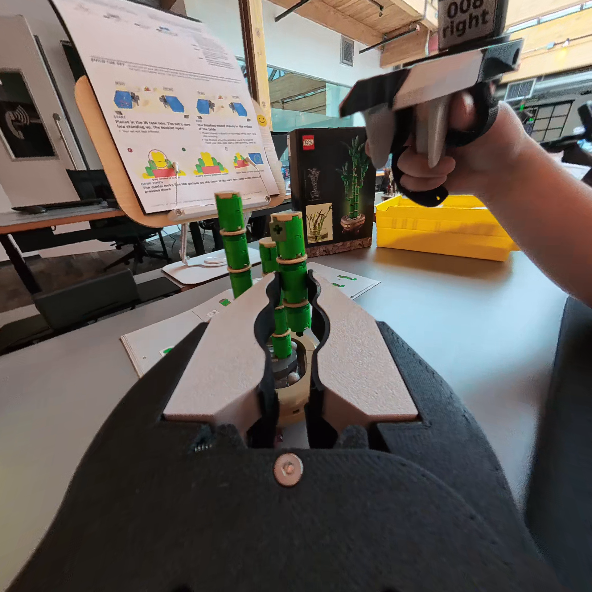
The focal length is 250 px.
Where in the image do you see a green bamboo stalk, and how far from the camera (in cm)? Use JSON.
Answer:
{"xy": [293, 265], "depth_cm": 13.6}

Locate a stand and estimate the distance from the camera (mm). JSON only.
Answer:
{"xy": [88, 117], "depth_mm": 370}

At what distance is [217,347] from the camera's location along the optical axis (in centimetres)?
8.4

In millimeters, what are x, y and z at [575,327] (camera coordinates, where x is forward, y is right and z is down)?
(284, 320, 36)

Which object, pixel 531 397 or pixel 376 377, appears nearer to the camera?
pixel 376 377

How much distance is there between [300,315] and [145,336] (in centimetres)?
29.3

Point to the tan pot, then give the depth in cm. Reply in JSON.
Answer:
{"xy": [296, 400], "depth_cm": 17.7}

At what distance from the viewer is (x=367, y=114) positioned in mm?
170

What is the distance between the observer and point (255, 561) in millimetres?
40

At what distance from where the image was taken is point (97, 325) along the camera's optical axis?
1.249 feet

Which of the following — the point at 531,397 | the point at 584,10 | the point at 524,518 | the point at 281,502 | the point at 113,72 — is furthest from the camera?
the point at 584,10

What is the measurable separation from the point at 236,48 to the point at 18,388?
513.2cm

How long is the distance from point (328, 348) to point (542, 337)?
0.356 m

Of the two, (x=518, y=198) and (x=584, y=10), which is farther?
(x=584, y=10)

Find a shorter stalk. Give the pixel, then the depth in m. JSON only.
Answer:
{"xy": [281, 339], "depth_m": 0.202}

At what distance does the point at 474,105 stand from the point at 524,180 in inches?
4.45

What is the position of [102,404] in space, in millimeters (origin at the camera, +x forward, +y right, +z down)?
(249, -194, 108)

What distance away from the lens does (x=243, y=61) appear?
3866 mm

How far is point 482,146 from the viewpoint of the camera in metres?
0.203

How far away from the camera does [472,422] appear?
0.203 feet

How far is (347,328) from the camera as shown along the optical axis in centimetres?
9.1
